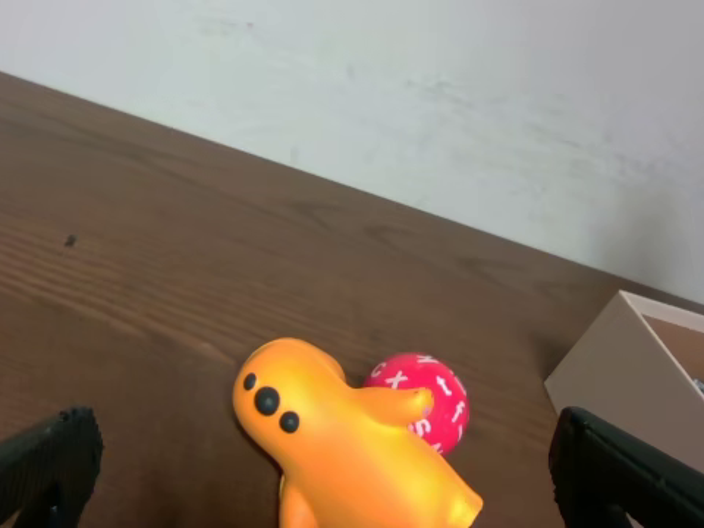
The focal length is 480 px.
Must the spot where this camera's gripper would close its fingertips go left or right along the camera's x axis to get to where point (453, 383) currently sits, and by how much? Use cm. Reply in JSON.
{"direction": "right", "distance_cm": 6.7}

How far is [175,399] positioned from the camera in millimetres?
272

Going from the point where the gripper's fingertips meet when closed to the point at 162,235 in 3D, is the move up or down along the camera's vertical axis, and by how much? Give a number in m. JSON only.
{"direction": "up", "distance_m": 0.058}

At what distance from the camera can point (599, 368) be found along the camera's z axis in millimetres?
353

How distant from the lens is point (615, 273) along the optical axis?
0.667m

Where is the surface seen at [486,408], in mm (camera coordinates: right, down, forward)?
(99, 108, 361)

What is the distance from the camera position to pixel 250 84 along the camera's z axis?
0.546 meters

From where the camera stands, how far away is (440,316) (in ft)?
1.451

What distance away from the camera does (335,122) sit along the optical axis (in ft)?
1.856

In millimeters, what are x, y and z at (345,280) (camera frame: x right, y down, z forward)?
(-7, 15, 434)

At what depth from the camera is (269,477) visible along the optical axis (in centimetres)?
25.4

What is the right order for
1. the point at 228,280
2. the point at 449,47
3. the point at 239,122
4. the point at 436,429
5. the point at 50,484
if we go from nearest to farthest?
the point at 50,484, the point at 436,429, the point at 228,280, the point at 449,47, the point at 239,122

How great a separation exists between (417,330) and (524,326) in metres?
0.131

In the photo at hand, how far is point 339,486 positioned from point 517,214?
0.489 metres

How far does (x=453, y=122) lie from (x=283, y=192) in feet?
0.701

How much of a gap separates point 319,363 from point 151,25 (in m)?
0.462

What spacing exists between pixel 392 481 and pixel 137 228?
297 millimetres

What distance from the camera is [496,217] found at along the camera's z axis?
62.7 centimetres

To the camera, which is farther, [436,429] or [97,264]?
[97,264]

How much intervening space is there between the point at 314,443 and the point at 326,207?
350 millimetres

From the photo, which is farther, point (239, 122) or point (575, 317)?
point (239, 122)

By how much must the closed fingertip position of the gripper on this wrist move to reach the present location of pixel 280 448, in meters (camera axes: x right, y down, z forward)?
(-0.027, 0.055, 0.133)

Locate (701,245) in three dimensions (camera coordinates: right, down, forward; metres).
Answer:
(0.447, -0.023, 0.640)

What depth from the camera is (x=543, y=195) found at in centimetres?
60.8

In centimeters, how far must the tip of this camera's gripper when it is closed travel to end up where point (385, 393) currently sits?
14.8

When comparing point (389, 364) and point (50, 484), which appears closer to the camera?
point (50, 484)

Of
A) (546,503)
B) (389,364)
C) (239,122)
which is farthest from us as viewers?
(239,122)
